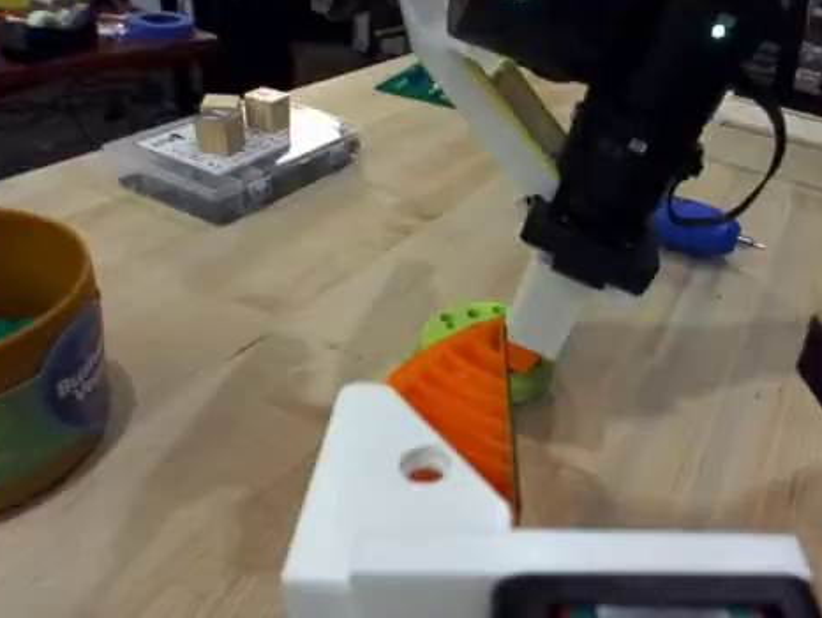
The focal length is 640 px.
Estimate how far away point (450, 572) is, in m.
0.084
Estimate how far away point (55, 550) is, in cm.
29.1
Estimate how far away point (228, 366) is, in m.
0.392
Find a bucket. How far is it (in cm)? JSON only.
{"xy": [13, 378], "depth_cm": 26.6}
